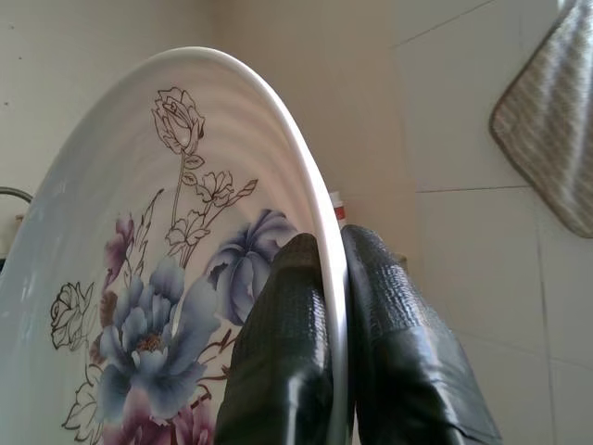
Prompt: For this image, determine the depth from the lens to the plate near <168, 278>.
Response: From the lens, the plate near <168, 278> is about 154 mm away.

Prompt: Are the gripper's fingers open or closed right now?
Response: They are closed on the rim of a plate.

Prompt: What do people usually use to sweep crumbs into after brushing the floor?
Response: A dustpan

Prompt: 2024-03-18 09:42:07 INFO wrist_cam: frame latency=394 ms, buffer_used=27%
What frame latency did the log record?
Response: 394 ms

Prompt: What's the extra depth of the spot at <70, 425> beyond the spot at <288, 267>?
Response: Behind the spot at <288, 267>, at a greater camera distance, sits the spot at <70, 425>, by 89 mm.

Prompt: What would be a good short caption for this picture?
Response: Gripper holding a floral plate

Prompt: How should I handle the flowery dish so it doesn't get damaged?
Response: Hold it firmly by the rim and set it down gently, since it could chip or break if dropped.

